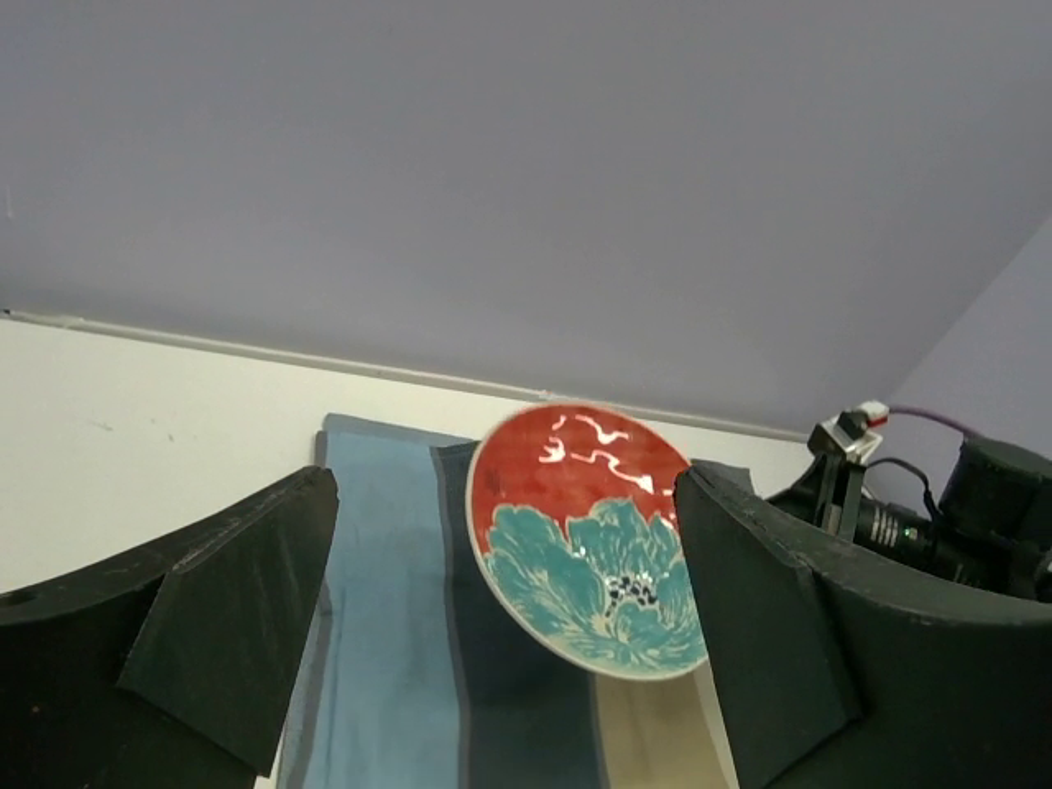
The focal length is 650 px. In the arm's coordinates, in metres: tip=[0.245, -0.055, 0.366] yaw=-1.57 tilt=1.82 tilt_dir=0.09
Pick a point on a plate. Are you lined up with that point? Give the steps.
Plate: at (571, 513)
Spot straight below the gripper: below the image
Gap right in the image ≈ 0.108 m
Gap up in the image ≈ 0.209 m
Image right, in the arm's axes = (cos(yaw), sin(yaw)) = (cos(-1.57), sin(-1.57)) = (0.001, -1.000)
Image up, in the arm's axes = (-sin(yaw), cos(yaw)) = (1.000, 0.001)
Move = gap right × image right + gap up × image up = 0.108 × (0.001, -1.000) + 0.209 × (1.000, 0.001) = (0.209, -0.108) m
New position = tip + move = (0.245, -0.055) + (0.209, -0.108) = (0.454, -0.163) m
Distance to move = √(0.209² + (-0.108)²) = 0.235 m
Lined up (within 0.02 m)? 0.235 ≥ 0.02, so no
